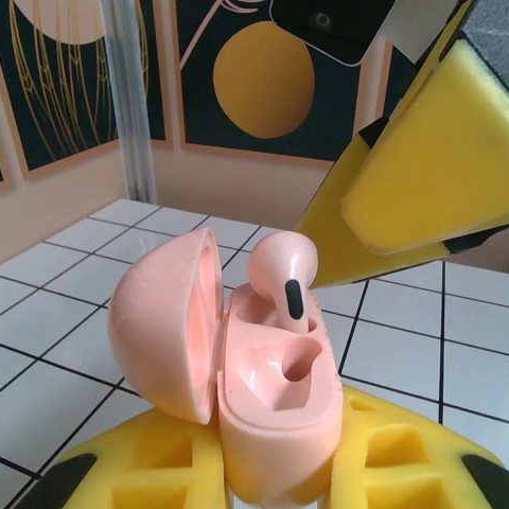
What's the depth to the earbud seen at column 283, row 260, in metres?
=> about 0.086 metres
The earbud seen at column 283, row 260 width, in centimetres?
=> about 1.4 centimetres
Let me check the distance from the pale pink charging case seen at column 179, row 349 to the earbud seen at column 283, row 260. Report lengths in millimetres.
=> about 30 millimetres
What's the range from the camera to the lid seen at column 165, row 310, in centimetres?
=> about 6.8 centimetres
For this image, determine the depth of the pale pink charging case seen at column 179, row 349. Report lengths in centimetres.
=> about 6.6 centimetres
